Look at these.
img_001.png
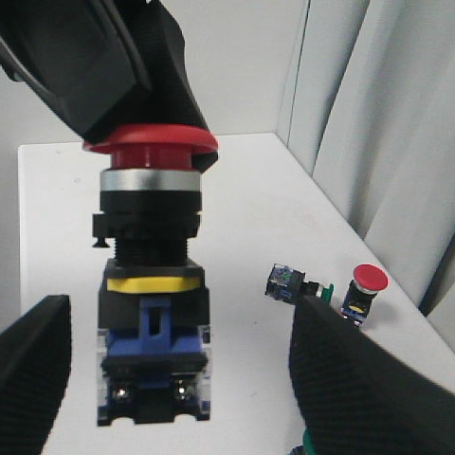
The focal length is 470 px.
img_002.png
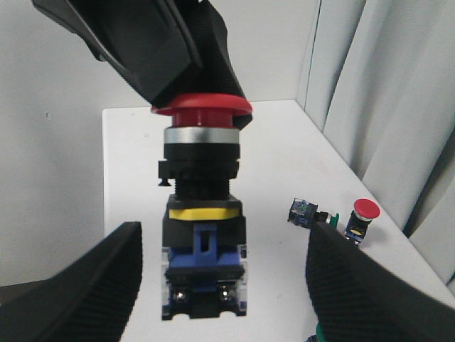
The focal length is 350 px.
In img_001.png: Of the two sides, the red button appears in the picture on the right.
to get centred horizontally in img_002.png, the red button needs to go left.
